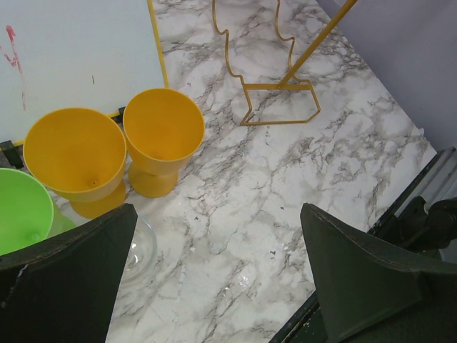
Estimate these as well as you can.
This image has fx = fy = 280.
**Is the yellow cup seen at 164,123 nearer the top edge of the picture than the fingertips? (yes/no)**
Yes.

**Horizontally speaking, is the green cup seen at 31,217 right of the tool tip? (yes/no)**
No

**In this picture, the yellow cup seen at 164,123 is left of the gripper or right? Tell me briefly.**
My answer: left.

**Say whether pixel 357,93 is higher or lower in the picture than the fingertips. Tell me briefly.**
In the picture, pixel 357,93 appears higher than the fingertips.

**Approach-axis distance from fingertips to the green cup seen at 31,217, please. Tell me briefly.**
Estimated 7.4 centimetres.

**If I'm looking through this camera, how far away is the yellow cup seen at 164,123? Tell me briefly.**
Approximately 34.2 centimetres.

